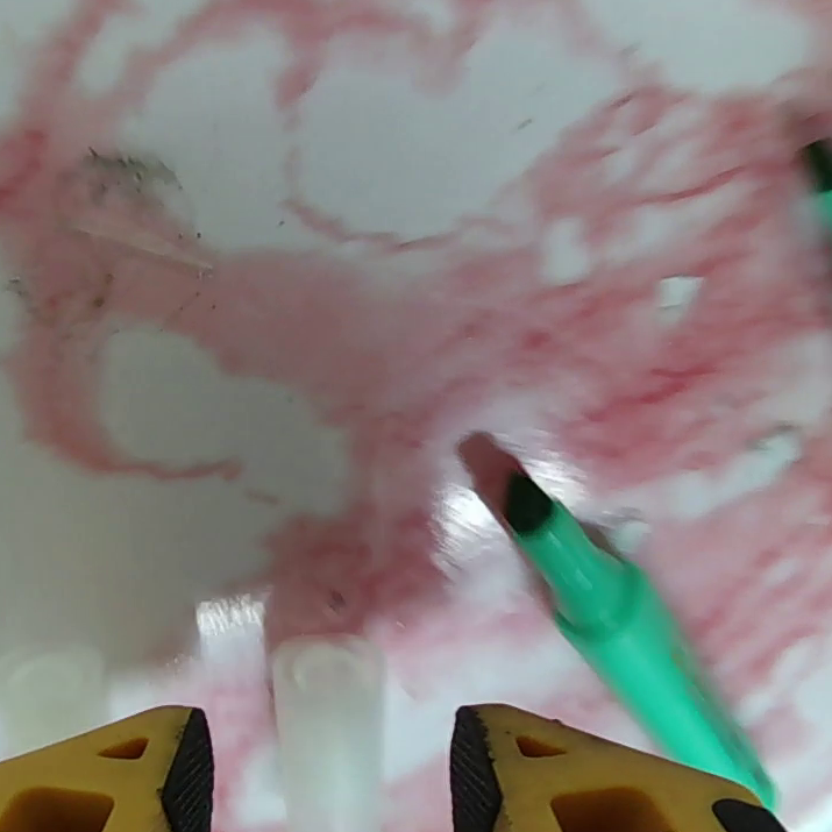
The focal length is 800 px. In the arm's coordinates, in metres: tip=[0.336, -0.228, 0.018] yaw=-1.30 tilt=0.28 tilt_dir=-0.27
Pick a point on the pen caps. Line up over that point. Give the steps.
Pen caps: pixel (321, 670)
Where the gripper would land: (272, 657)
Gap right in the picture ≈ 0.007 m
Gap up in the picture ≈ -0.004 m
Picture right, in the arm's axes = (cos(yaw), sin(yaw)) = (cos(-1.30), sin(-1.30)) = (0.267, -0.964)
Picture up, in the arm's axes = (-sin(yaw), cos(yaw)) = (0.964, 0.267)
Move = gap right × picture right + gap up × picture up = 0.007 × (0.267, -0.964) + (-0.004) × (0.964, 0.267) = (-0.002, -0.008) m
New position = tip + move = (0.336, -0.228) + (-0.002, -0.008) = (0.334, -0.236) m
Distance to move = √((-0.002)² + (-0.008)²) = 0.008 m
Lined up to begin with (within 0.02 m)? 0.008 < 0.02, so yes
